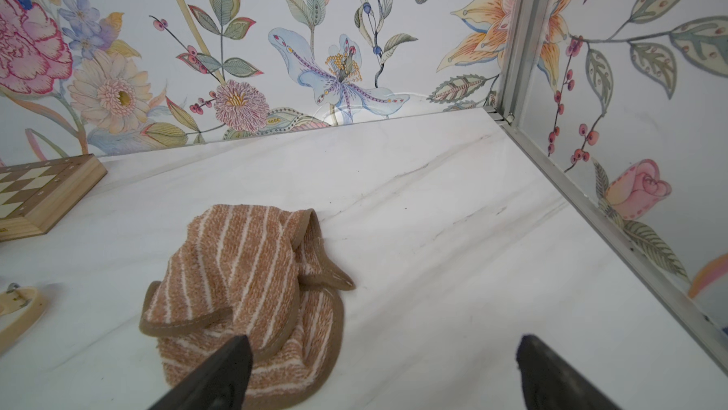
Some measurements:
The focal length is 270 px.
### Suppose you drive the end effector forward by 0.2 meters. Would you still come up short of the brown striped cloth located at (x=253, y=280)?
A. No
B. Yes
A.

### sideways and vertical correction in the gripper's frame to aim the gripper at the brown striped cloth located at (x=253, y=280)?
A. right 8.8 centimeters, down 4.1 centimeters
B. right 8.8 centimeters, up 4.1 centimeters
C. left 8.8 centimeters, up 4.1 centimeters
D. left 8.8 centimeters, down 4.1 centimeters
D.

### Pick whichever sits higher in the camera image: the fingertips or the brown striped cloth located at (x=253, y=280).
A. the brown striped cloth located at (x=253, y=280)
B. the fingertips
A.

